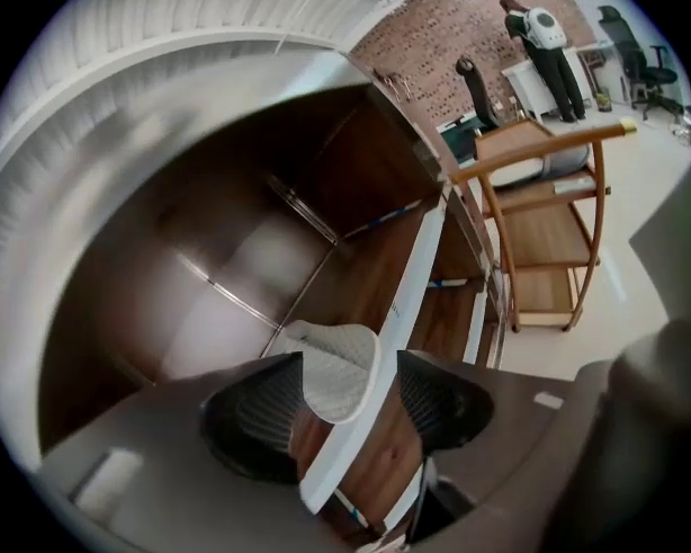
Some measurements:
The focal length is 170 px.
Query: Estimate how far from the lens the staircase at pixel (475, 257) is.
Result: I can't spot any staircase.
Query: What's the distance from my viewpoint to point (274, 207)?
Result: 49.1 centimetres, roughly.
Query: Quick one: the brown shelf at pixel (364, 269) or point (347, 398), which is farther out from the camera?
Result: The brown shelf at pixel (364, 269).
